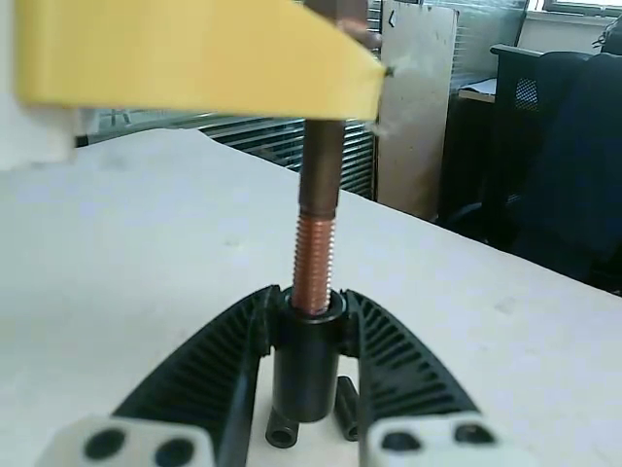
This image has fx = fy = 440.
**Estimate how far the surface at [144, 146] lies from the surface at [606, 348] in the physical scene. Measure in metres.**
0.608 m

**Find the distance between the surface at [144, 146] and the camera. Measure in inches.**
25.4 in

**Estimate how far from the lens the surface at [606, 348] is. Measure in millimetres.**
343 mm

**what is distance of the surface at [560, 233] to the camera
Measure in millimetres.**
633 mm

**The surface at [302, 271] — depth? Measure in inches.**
4.8 in

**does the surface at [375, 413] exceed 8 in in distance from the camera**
No

